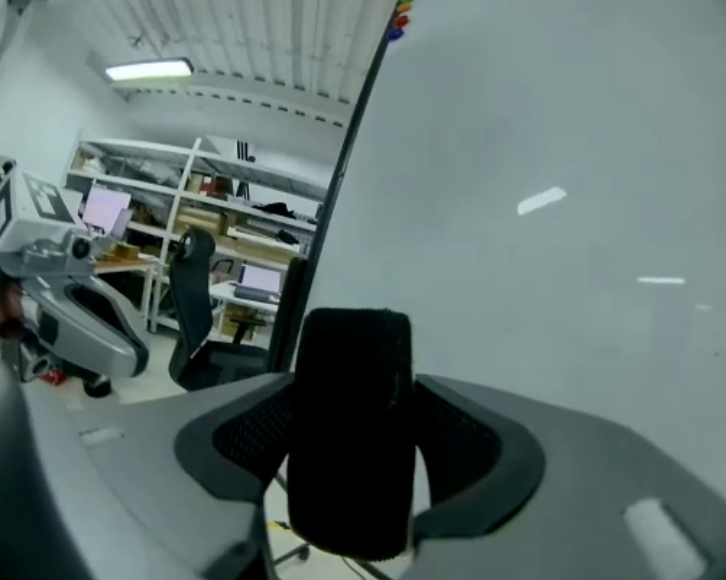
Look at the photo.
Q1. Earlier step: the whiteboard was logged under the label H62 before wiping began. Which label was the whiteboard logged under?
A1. It was logged under H62.

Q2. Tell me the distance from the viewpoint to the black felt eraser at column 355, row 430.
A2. 9cm.

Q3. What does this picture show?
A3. A gripper holds a dark, fuzzy block in front of a whiteboard, with a cluttered workroom visible to the left.

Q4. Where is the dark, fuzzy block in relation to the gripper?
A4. It is between the gripper's two fingers.

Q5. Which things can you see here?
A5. I can see a gripper, a black block, a whiteboard, an office chair, shelves, screens, a ceiling light and part of another robot arm.

